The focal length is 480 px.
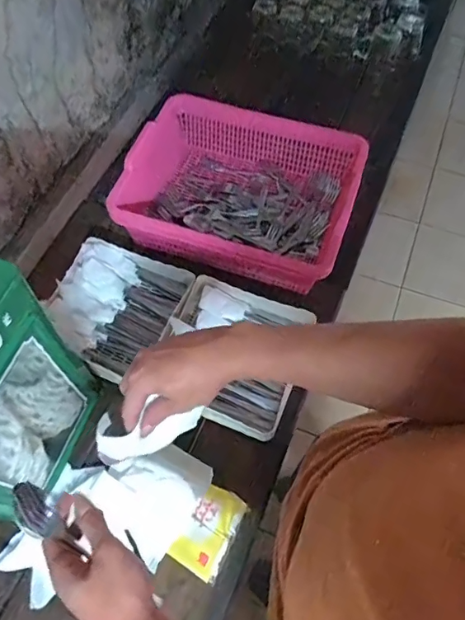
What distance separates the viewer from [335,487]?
1.301 ft

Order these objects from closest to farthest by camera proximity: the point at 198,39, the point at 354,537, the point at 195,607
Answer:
1. the point at 354,537
2. the point at 195,607
3. the point at 198,39

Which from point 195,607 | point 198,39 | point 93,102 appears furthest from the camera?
point 198,39

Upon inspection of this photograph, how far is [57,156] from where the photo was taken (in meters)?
1.698

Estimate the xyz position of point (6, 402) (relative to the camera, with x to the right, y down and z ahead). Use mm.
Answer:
(-287, 118, 612)

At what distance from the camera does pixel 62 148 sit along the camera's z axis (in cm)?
171.3

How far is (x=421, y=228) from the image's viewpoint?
176.0 cm

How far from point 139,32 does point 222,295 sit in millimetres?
1572

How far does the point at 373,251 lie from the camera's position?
1.730 m

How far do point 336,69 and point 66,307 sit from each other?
3.036 feet

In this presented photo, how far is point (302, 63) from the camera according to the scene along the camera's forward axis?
1.289 metres

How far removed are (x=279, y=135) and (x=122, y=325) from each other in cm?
46.1

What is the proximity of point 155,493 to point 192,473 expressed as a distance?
0.060 metres

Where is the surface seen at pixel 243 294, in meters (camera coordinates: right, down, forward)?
(0.019, -0.026, 0.814)

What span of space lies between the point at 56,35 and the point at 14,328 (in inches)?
53.40

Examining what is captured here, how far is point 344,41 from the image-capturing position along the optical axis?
1.140m

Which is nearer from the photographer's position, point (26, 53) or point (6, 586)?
point (6, 586)

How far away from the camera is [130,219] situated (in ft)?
2.636

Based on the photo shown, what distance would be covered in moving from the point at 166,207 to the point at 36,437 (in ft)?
1.564

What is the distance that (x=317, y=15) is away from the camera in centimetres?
111.5

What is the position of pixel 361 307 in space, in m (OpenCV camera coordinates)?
(0.471, -0.008, 1.763)

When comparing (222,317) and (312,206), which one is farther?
(312,206)
